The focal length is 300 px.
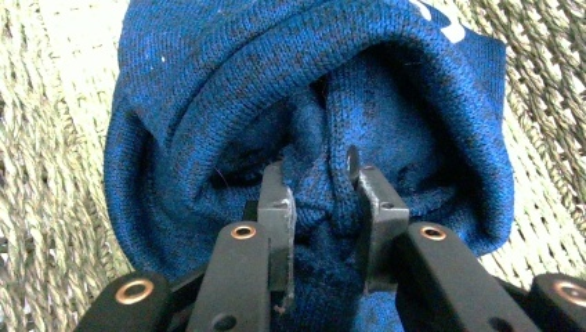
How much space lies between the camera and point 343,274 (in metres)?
0.09

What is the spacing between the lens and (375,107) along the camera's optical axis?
0.09m

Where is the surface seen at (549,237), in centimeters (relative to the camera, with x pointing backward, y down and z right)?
(-18.6, 4.4, 16.0)

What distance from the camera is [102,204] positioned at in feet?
0.53

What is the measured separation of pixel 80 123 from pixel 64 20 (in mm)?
64

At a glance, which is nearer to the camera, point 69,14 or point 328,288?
point 328,288

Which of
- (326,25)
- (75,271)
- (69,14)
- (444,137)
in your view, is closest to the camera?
(326,25)

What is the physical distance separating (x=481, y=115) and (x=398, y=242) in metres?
0.04

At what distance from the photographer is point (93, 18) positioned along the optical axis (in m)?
0.18

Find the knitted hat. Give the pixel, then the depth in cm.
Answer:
(208, 104), 8.0 cm

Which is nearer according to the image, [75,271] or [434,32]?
[434,32]

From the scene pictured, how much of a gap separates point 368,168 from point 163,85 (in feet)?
0.21

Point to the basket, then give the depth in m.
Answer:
(49, 139), 0.163 m

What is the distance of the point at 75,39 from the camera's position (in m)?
0.17

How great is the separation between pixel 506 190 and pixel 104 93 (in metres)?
0.20

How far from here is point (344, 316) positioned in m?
0.09

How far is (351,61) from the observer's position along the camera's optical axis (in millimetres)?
86

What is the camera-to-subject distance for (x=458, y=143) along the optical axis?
8.6 cm

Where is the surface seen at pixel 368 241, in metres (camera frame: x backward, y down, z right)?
(-0.078, 0.020, 0.020)
